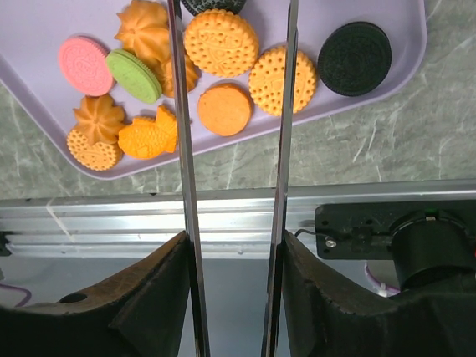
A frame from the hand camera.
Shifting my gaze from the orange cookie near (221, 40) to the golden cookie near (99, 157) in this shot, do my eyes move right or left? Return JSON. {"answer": "left"}
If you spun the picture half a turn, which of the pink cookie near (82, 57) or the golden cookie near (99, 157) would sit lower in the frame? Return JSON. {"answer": "the pink cookie"}
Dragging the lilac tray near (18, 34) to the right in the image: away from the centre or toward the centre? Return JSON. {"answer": "toward the centre"}
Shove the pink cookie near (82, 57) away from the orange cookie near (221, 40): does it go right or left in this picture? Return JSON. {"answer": "left"}
